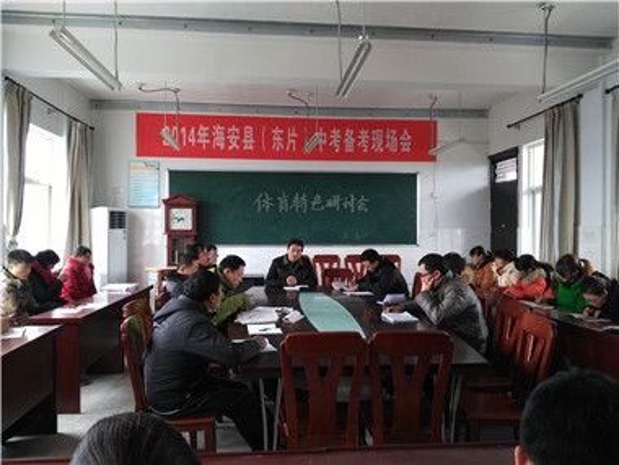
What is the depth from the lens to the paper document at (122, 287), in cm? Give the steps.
Edges: (102, 287), (136, 287)
True size parallel to the image plane ≈ 42.6 cm
Size in the image = 136 - 102 = 34 px
Focal length ≈ 500 px
Distance from the camera = focal length × true size / size in the image = 500 × 42.6 / 34 = 626.5 cm
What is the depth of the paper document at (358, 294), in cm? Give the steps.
Edges: (342, 293), (373, 294)
True size parallel to the image plane ≈ 33.7 cm
Size in the image = √((373 - 342)² + (294 - 293)²) = 31 px
Distance from the camera = focal length × true size / size in the image = 500 × 33.7 / 31 = 543.5 cm
